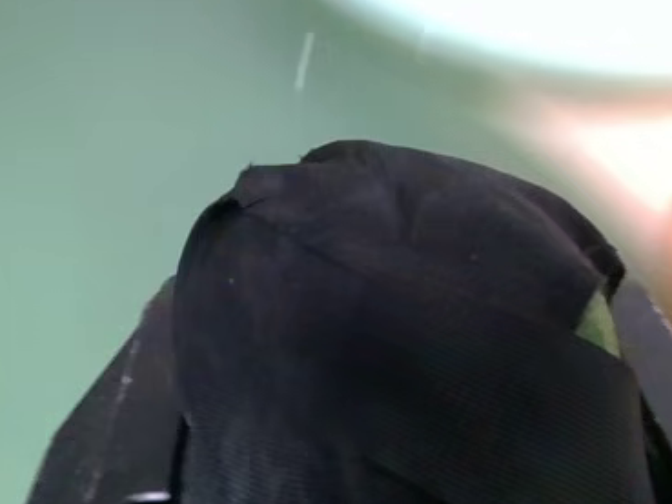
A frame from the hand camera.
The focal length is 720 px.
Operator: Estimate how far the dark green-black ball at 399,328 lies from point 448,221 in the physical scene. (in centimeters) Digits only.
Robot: 1.5
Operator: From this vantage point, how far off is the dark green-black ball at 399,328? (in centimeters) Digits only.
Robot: 6.4
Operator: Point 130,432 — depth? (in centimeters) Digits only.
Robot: 6.7
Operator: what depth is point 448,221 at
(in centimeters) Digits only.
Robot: 7.4
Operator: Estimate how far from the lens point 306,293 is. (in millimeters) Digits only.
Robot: 66
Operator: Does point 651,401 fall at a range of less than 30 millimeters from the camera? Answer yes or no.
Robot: no
